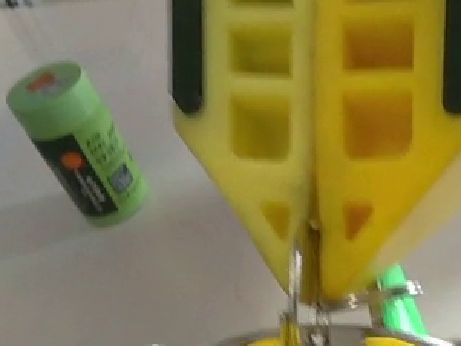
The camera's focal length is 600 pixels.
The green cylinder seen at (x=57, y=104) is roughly 4.8 cm across.
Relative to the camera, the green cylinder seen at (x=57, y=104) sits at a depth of 35.8 cm.
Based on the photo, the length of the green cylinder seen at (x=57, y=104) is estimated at 11.6 cm.
